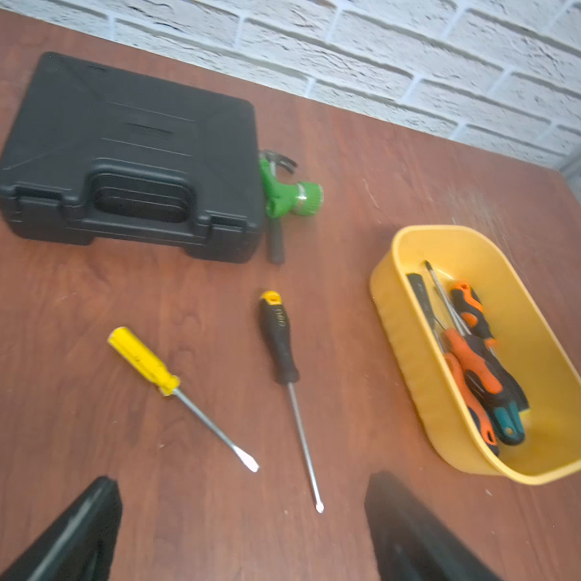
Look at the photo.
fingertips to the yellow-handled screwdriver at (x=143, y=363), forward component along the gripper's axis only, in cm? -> About 15.9 centimeters along the axis.
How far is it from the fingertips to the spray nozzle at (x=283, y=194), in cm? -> 32.2 centimeters, roughly.
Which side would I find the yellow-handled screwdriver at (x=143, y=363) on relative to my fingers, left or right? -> Left, I think.
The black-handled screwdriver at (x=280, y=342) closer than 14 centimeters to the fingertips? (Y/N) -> N
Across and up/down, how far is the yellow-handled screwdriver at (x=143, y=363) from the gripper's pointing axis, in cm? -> Move 8.7 centimeters left and 8.3 centimeters down.
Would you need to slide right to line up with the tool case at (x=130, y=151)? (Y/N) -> N
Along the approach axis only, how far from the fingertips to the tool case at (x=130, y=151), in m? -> Roughly 0.271 meters.
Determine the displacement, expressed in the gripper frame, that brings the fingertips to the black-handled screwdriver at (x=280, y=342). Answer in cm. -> It's 3.2 centimeters right, 8.9 centimeters down and 19.7 centimeters forward.
